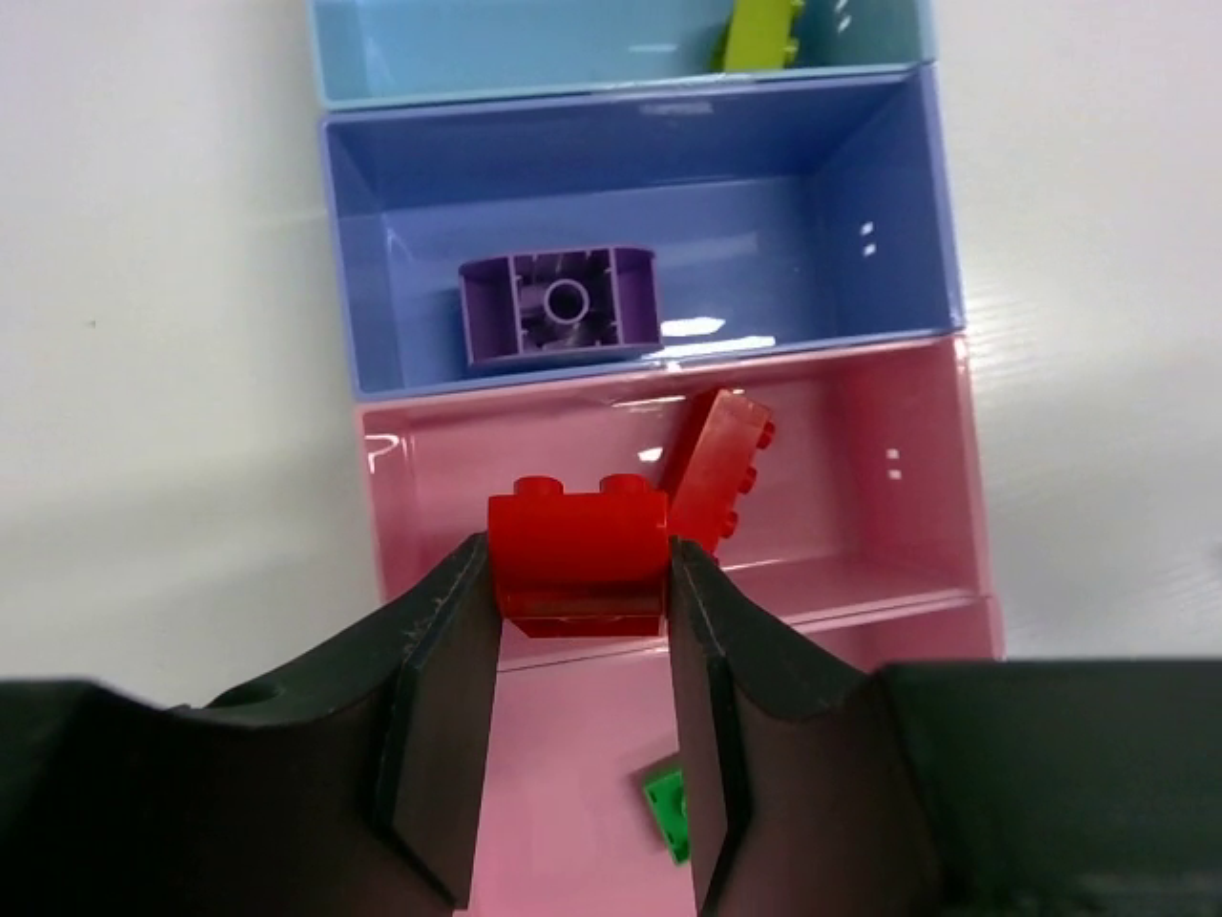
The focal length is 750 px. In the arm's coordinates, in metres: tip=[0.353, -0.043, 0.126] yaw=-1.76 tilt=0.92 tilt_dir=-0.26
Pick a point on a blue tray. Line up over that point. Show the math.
Blue tray: pixel (787, 201)
Spot straight below the gripper: (584, 552)
Error right in the image ~ 0.080 m
Error up in the image ~ 0.118 m
Image right, in the arm's axes = (cos(yaw), sin(yaw)) = (cos(-1.76), sin(-1.76)) = (-0.188, -0.982)
Image up, in the arm's axes = (-sin(yaw), cos(yaw)) = (0.982, -0.188)
Move = error right * image right + error up * image up = 0.080 * (-0.188, -0.982) + 0.118 * (0.982, -0.188) = (0.101, -0.101) m
Goal = tip + move = (0.353, -0.043) + (0.101, -0.101) = (0.454, -0.144) m
Length of the move = sqrt(0.101**2 + (-0.101)**2) = 0.143 m
Lined up to begin with (within 0.02 m)? 0.143 >= 0.02, so no
